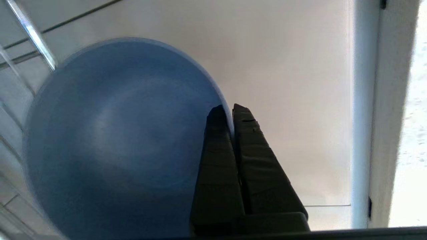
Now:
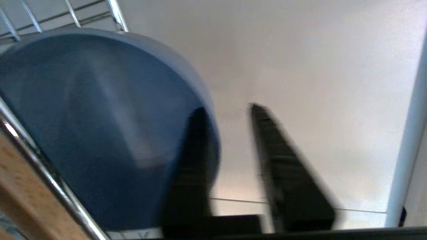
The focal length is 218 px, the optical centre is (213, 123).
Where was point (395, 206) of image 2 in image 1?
[358, 198]
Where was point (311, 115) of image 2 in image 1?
[269, 119]
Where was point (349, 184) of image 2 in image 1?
[314, 182]
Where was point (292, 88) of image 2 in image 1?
[247, 94]
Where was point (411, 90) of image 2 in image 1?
[354, 91]
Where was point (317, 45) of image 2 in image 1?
[264, 53]
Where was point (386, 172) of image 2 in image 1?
[344, 167]
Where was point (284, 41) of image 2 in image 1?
[232, 51]
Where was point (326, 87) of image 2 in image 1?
[278, 92]
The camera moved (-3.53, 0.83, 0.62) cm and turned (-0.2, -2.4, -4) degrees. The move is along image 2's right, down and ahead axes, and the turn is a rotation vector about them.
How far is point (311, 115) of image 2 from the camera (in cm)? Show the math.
In image 1: (269, 119)
Lens distortion: small
Without the rotation = (269, 119) rotated by (0.2, 2.4, 4) degrees = (279, 122)
Parallax in x = 279 - 311 = -32 px
Pixels from centre = 279 - 213 = 66 px
Depth = (focal length * move right - pixels from centre * move ahead) / parallax = (218 * (-3.53) - 66 * 0.62) / (-32) = (-769.54 - 40.92) / (-32) = -810.46 / (-32) = 25.3 cm
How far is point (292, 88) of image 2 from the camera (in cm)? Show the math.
In image 1: (247, 94)
Lens distortion: small
Without the rotation = (247, 94) rotated by (0.2, 2.4, 4) degrees = (258, 96)
Parallax in x = 258 - 292 = -34 px
Pixels from centre = 258 - 213 = 45 px
Depth = (focal length * move right - pixels from centre * move ahead) / parallax = (218 * (-3.53) - 45 * 0.62) / (-34) = (-769.54 - 27.9) / (-34) = -797.44 / (-34) = 23.5 cm
